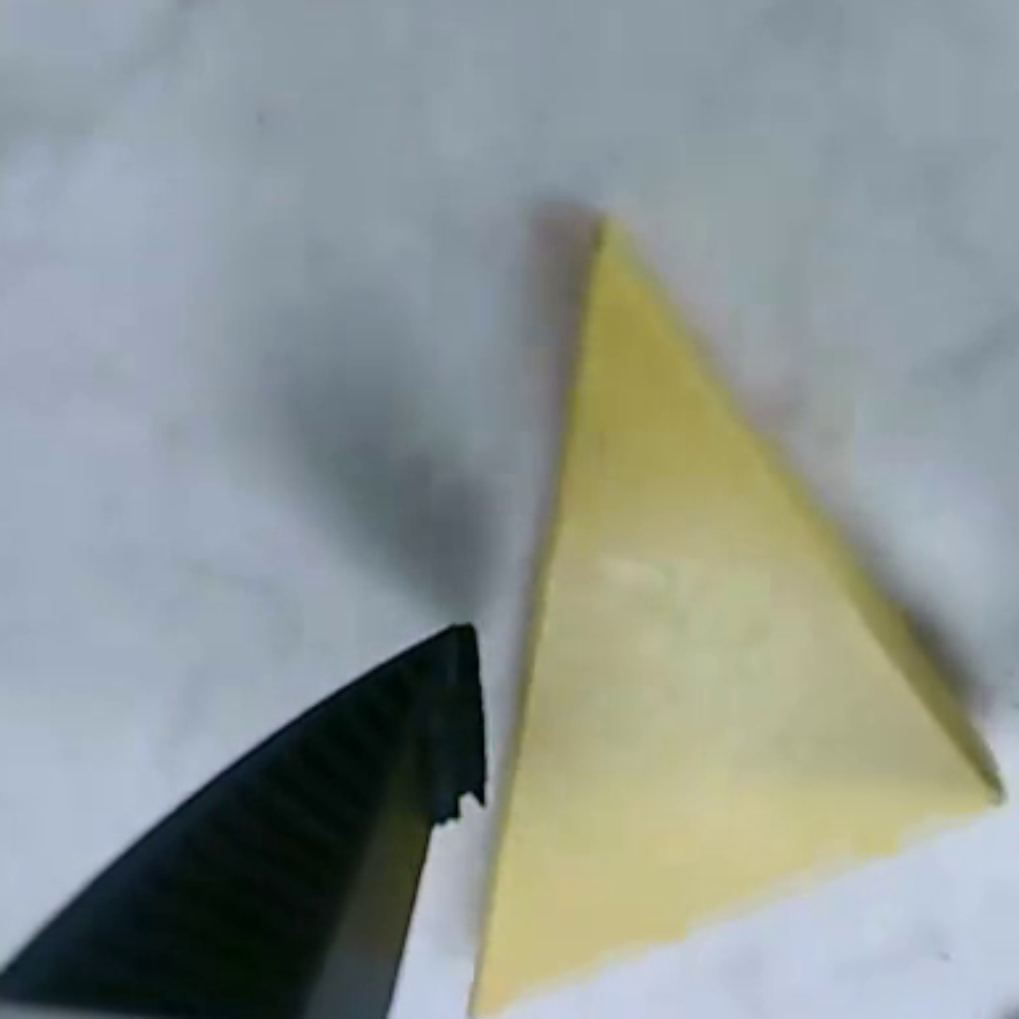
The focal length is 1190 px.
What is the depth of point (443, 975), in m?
0.167
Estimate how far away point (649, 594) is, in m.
0.130
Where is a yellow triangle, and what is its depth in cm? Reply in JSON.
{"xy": [718, 676], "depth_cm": 13.4}
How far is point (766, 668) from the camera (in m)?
0.133
